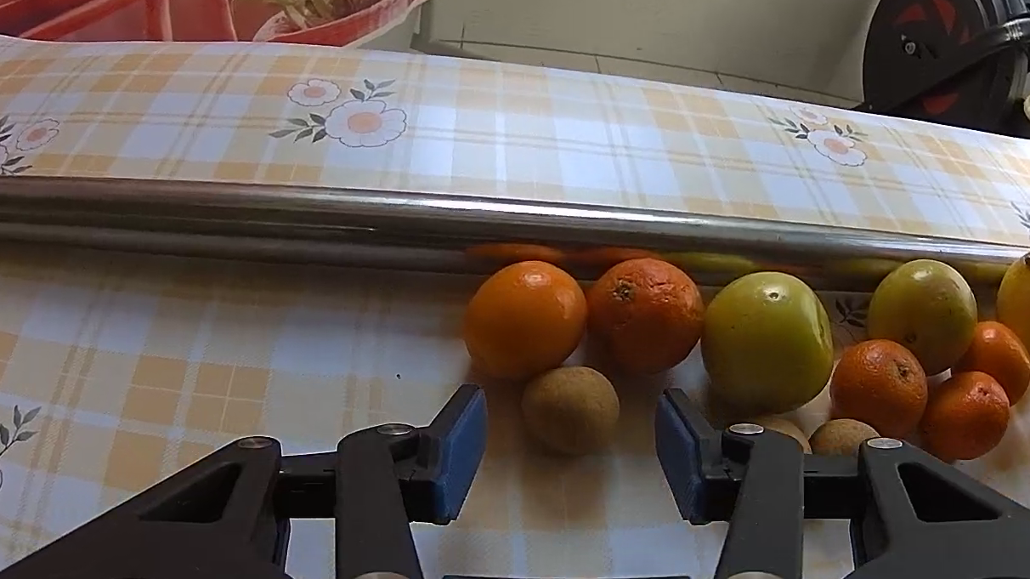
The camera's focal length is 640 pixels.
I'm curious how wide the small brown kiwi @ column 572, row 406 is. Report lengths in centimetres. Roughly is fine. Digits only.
3
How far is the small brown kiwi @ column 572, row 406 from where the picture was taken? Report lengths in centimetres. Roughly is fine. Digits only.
18
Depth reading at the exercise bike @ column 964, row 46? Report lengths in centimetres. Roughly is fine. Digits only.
95
